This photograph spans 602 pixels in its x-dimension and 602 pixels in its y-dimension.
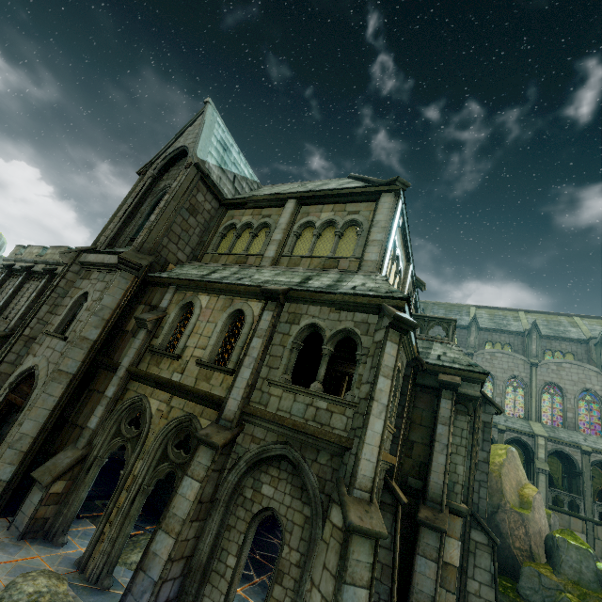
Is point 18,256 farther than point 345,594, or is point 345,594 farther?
point 18,256

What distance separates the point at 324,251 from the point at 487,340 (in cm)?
2669

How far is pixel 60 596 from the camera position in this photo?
6.53 meters

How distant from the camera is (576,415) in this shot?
96.9 ft

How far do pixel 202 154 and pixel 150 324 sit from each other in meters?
8.99

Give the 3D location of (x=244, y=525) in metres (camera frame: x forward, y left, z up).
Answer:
(6.93, 1.31, -5.16)

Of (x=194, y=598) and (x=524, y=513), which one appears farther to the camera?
(x=524, y=513)

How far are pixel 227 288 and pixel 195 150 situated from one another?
26.9ft

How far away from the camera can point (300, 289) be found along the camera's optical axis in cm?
938

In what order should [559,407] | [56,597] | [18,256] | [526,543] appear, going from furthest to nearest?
1. [559,407]
2. [18,256]
3. [526,543]
4. [56,597]

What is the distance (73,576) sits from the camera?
24.0ft

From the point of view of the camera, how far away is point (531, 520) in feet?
39.5

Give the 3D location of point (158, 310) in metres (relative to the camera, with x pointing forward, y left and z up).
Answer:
(11.28, 5.34, -0.37)

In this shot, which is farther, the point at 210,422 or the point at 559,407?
the point at 559,407

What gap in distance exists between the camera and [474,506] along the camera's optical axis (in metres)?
10.4

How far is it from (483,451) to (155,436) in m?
11.2

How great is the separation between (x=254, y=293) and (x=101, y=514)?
9534 millimetres

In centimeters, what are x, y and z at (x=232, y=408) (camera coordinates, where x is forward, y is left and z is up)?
(784, 178, -281)

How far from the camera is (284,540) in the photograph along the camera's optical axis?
6469 mm

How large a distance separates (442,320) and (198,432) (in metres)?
10.7

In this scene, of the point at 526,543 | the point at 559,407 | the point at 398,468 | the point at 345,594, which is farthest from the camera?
the point at 559,407

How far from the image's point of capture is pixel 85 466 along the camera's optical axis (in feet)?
29.7

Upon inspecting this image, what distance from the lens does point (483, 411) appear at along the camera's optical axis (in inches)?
457
